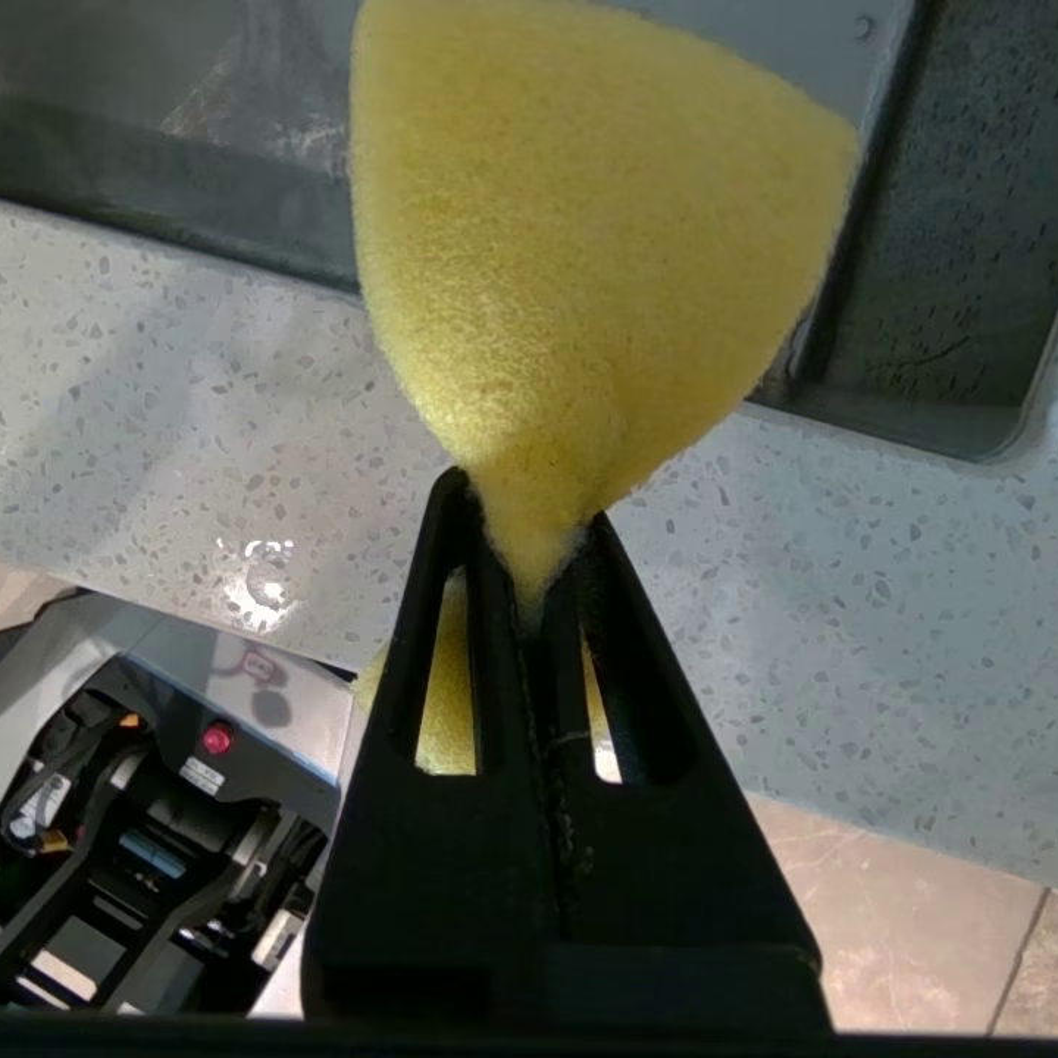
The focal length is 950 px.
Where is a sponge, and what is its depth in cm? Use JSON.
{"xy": [604, 174], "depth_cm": 9.9}
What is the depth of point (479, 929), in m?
0.07
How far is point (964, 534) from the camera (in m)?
0.25
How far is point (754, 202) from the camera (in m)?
0.10
